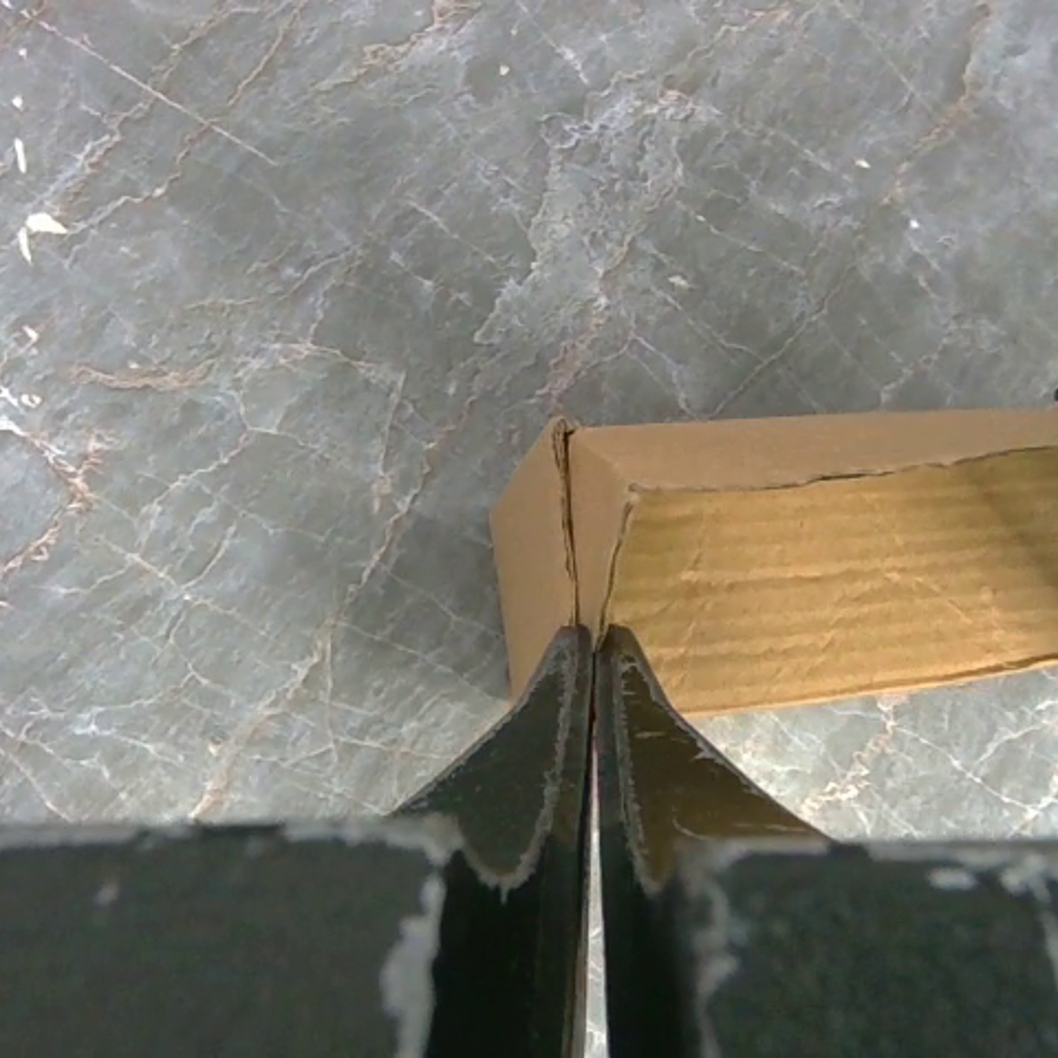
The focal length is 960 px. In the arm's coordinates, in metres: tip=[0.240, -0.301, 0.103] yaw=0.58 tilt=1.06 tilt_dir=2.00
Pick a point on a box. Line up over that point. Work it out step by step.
Box: at (829, 556)
Spot straight below the gripper: (504, 662)
Error right in the image ~ 0.041 m
Error up in the image ~ 0.016 m
Image right, in the arm's axes = (cos(yaw), sin(yaw)) = (cos(0.58), sin(0.58)) = (0.836, 0.548)
Image up, in the arm's axes = (-sin(yaw), cos(yaw)) = (-0.548, 0.836)
Move = error right * image right + error up * image up = 0.041 * (0.836, 0.548) + 0.016 * (-0.548, 0.836) = (0.026, 0.036) m
Target = tip + move = (0.240, -0.301) + (0.026, 0.036) = (0.266, -0.265) m
Distance to move = sqrt(0.026**2 + 0.036**2) = 0.044 m
Lined up to begin with (within 0.02 m)? 0.044 >= 0.02, so no
